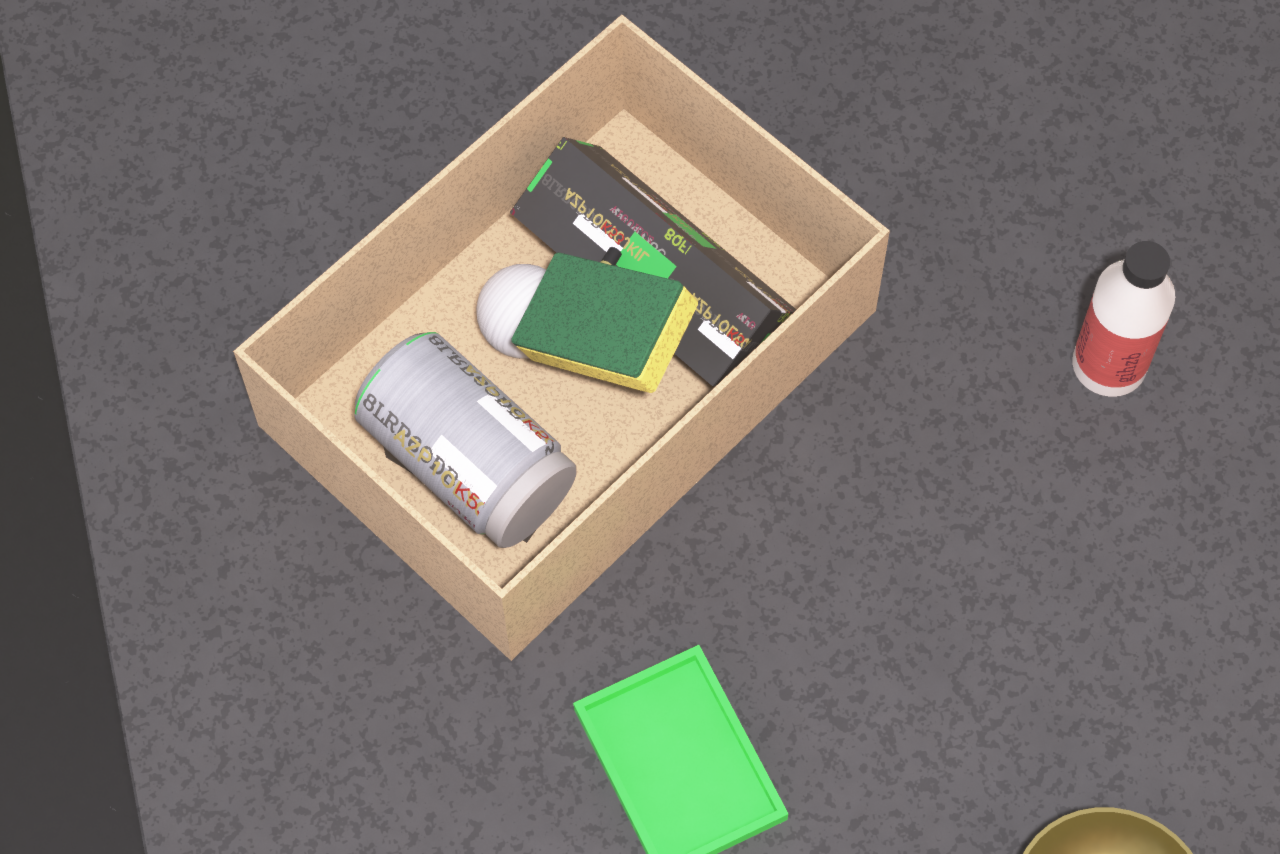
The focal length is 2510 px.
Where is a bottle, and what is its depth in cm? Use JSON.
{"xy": [1125, 321], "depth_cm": 172.6}
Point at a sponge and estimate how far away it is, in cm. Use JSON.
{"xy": [605, 321], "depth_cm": 170.5}
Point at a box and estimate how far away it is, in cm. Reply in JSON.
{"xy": [652, 241], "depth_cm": 178.2}
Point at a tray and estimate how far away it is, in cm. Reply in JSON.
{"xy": [680, 759], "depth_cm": 170.8}
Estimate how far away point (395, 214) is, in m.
1.755
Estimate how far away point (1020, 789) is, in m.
1.701
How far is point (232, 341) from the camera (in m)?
1.848
